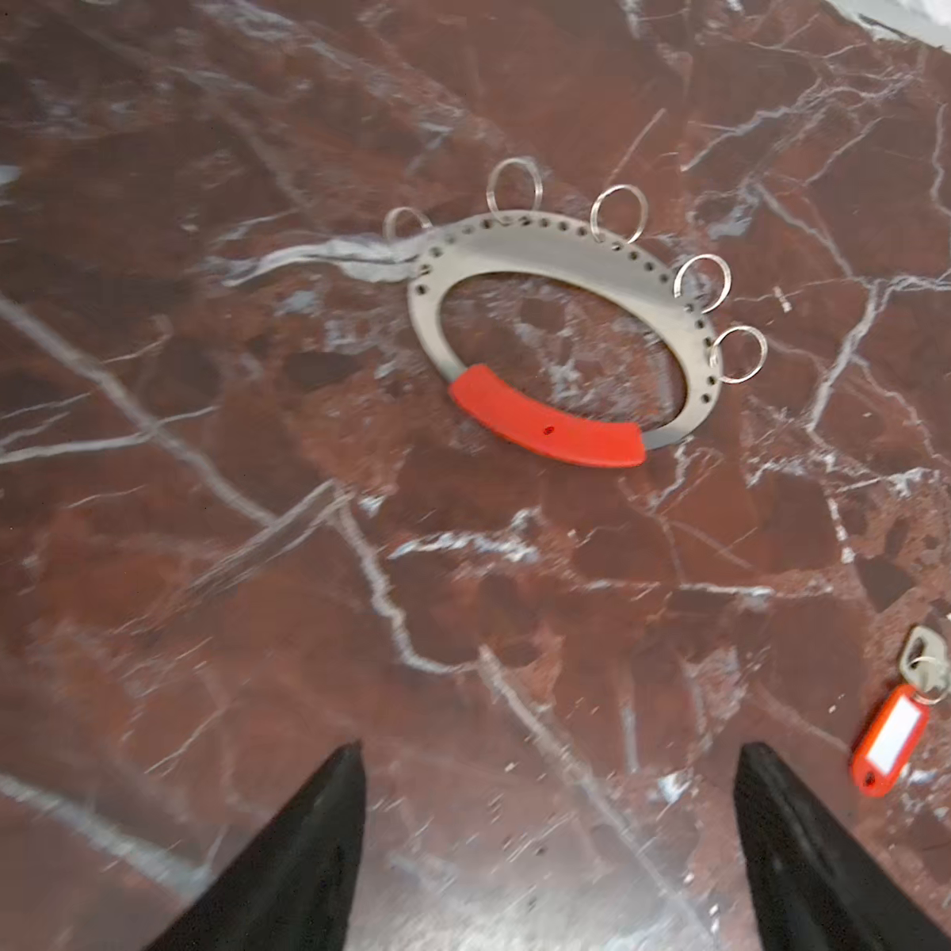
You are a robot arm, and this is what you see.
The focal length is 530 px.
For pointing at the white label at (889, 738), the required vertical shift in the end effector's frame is down.
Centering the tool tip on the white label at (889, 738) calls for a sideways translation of 14.8 cm to the right.
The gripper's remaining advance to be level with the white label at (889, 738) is 9.5 cm.
